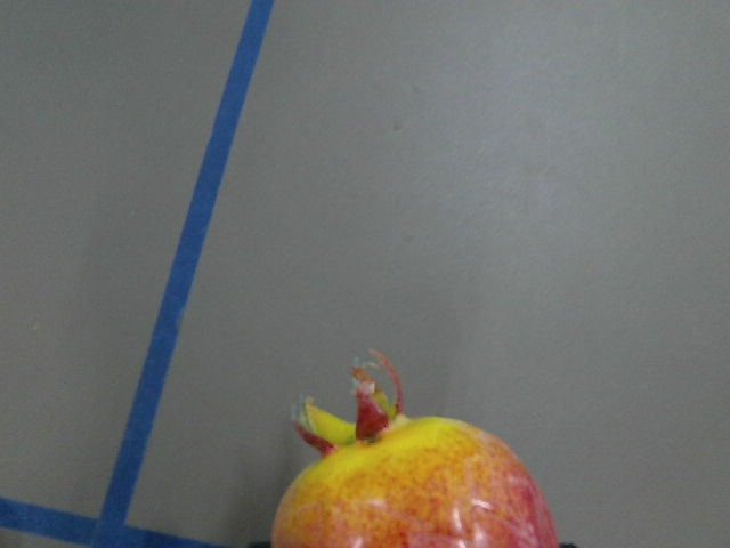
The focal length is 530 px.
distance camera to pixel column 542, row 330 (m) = 0.23
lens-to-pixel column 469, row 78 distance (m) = 0.25
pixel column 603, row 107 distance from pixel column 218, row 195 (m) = 0.18
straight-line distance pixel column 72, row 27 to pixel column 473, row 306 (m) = 0.22
